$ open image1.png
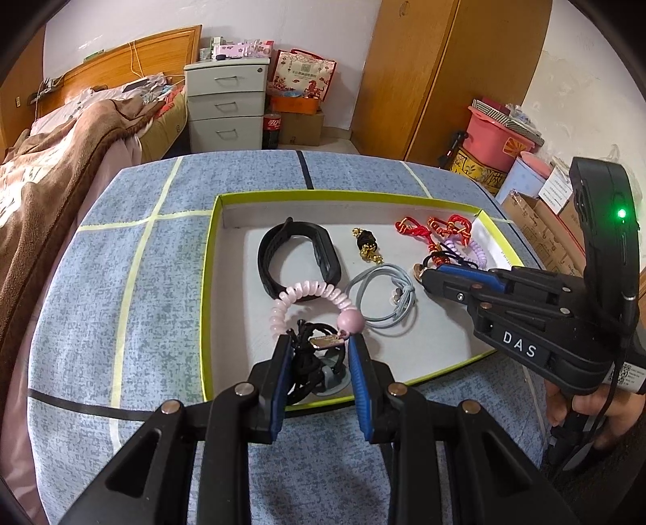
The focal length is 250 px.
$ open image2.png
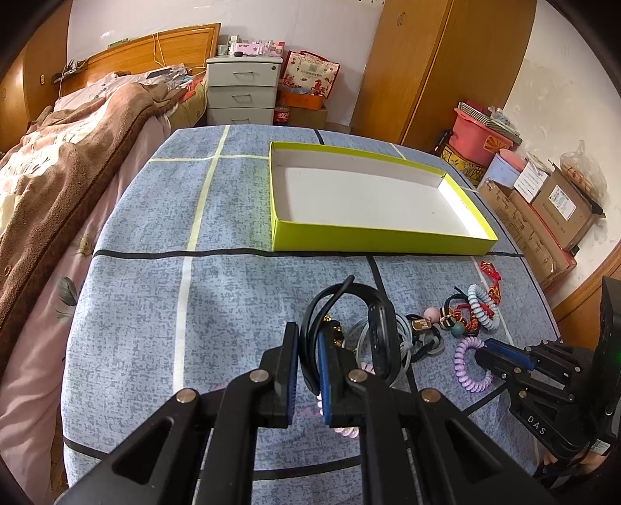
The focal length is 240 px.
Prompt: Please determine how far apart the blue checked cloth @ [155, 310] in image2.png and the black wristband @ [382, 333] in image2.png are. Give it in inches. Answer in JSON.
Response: {"result_in": 5.9}

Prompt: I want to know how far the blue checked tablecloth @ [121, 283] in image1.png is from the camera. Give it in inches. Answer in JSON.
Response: {"result_in": 5.7}

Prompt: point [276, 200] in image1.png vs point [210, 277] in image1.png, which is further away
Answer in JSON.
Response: {"result": "point [276, 200] in image1.png"}

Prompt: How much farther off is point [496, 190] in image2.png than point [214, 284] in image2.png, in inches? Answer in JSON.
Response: {"result_in": 16.6}

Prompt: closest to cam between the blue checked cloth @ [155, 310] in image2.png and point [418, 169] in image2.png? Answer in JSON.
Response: {"result": "blue checked cloth @ [155, 310] in image2.png"}

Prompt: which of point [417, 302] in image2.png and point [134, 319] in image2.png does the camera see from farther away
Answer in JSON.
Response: {"result": "point [417, 302] in image2.png"}

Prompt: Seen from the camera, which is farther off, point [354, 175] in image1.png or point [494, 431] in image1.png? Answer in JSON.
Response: {"result": "point [354, 175] in image1.png"}

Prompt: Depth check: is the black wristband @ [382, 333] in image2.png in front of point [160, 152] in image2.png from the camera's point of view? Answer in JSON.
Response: {"result": true}

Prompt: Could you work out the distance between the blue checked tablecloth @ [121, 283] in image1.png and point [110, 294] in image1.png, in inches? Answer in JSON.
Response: {"result_in": 0.5}

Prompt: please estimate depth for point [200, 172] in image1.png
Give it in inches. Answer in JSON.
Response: {"result_in": 9.5}

